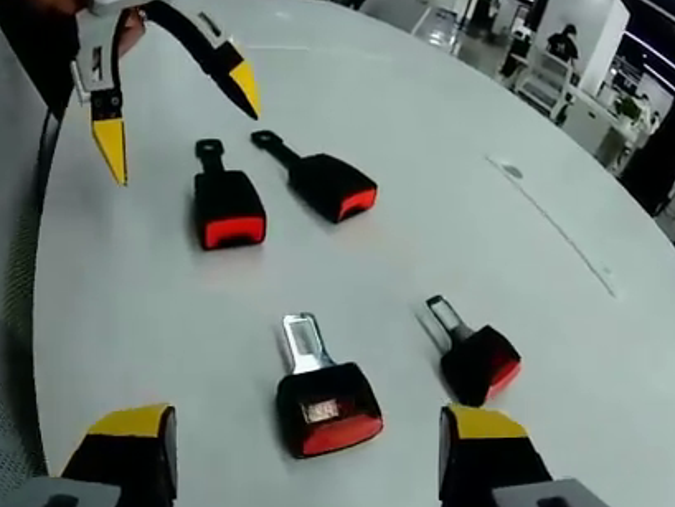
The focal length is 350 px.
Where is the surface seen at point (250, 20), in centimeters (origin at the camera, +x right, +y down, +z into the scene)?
(-23.3, -69.0, 84.3)

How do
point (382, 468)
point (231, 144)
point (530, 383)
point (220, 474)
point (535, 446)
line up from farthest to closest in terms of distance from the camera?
point (231, 144)
point (530, 383)
point (535, 446)
point (382, 468)
point (220, 474)

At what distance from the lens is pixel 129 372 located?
17.3 centimetres

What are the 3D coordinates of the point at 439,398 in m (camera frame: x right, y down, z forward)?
(0.074, 0.099, 0.222)

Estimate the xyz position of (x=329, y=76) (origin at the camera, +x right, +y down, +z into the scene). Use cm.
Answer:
(-0.7, -33.0, 59.7)

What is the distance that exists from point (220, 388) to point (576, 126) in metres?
3.650

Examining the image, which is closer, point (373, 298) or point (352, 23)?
point (373, 298)

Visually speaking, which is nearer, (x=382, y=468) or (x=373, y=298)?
(x=382, y=468)

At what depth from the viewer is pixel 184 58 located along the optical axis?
569mm

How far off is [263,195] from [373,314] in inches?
6.01

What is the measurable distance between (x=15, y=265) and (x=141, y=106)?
0.959 ft

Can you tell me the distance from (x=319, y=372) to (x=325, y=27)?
3.557ft

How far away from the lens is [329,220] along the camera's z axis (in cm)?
31.9

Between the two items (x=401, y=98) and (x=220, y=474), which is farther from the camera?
(x=401, y=98)

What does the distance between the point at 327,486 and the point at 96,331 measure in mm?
172

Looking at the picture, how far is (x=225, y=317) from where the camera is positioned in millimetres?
221

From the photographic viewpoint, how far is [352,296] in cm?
26.5

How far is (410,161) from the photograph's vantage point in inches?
17.80

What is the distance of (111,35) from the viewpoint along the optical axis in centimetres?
16.6

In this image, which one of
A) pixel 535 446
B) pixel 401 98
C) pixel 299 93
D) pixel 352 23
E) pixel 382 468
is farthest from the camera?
pixel 352 23

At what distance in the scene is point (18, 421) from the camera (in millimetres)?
123

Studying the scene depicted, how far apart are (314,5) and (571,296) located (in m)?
1.564

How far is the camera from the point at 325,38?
0.819m
